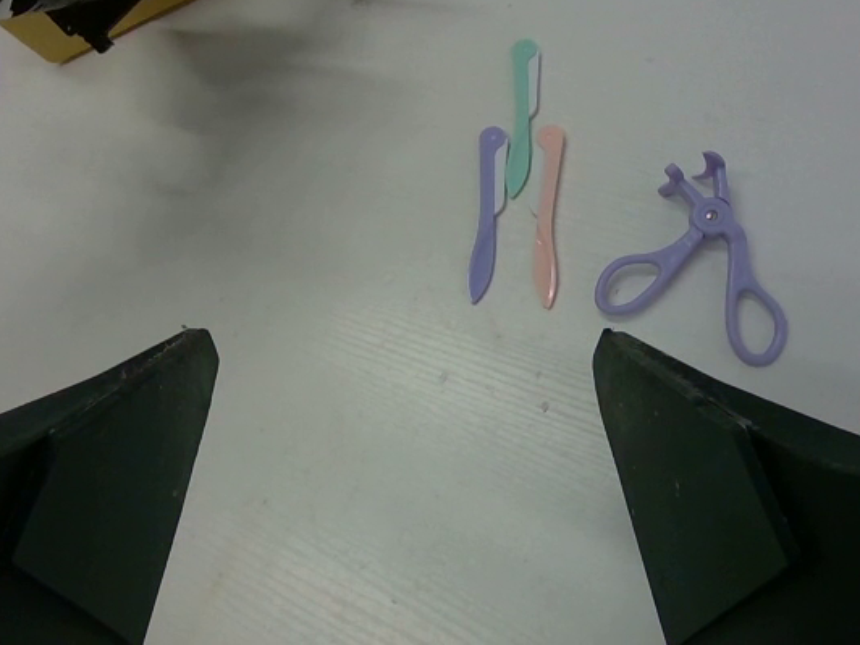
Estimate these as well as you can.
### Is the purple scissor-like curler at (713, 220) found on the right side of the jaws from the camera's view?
Yes

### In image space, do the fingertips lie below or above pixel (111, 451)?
Above

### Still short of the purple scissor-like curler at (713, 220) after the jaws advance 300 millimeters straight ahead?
No

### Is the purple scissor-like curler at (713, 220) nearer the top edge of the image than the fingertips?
Yes

